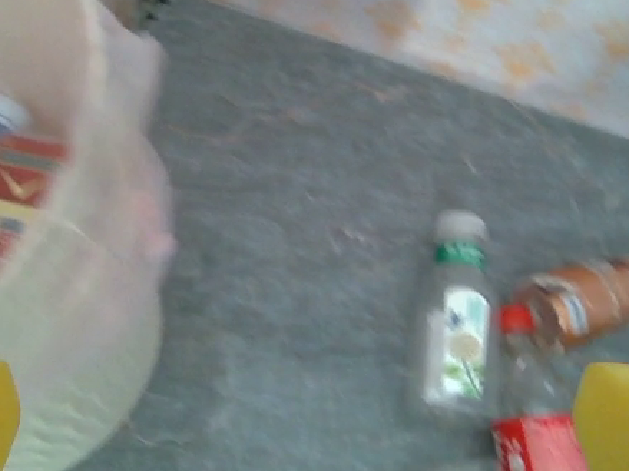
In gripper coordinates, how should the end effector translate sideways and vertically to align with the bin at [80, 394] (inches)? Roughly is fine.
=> To line the gripper up with the bin at [80, 394] in its own frame, it should move 5in to the left and 7in down.
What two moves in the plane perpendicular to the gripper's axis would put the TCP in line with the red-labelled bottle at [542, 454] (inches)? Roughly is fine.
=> The alignment correction needed for the red-labelled bottle at [542, 454] in the tool frame is 6in to the right and 10in down.
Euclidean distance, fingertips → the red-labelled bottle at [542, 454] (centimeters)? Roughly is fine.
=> The straight-line distance between the gripper tips and the red-labelled bottle at [542, 454] is 35cm.
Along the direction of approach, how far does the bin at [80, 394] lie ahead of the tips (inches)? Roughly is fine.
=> Along where the gripper points, the separation between its tips and the bin at [80, 394] is 6in.
